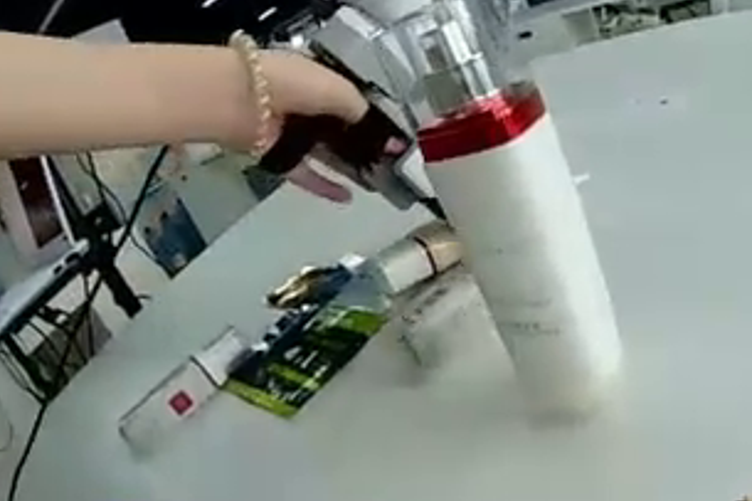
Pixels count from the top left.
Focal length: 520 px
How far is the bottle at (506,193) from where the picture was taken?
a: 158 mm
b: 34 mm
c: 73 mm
a
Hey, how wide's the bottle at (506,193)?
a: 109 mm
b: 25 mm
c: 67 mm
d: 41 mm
d
